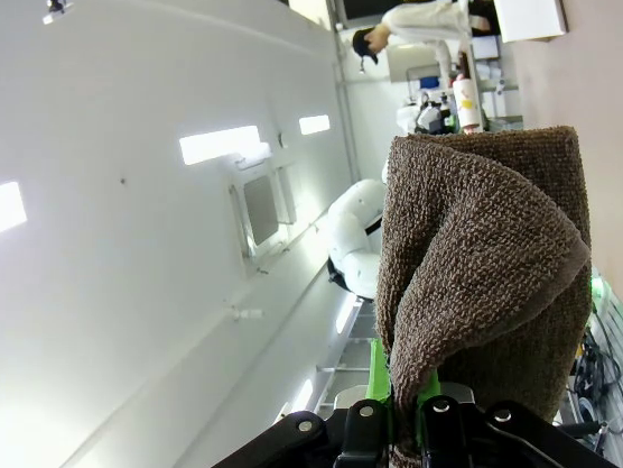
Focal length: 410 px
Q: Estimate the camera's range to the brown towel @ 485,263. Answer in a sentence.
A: Seen from the camera, the brown towel @ 485,263 lies at a depth of 100 mm.
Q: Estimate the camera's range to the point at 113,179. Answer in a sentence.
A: Seen from the camera, the point at 113,179 lies at a depth of 2041 mm.
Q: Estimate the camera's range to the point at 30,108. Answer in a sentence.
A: Seen from the camera, the point at 30,108 lies at a depth of 1546 mm.
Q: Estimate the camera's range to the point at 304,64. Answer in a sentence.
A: Seen from the camera, the point at 304,64 lies at a depth of 4734 mm.
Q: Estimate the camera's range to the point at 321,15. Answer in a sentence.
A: Seen from the camera, the point at 321,15 lies at a depth of 5609 mm.
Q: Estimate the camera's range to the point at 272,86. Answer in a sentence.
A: Seen from the camera, the point at 272,86 lies at a depth of 3902 mm.
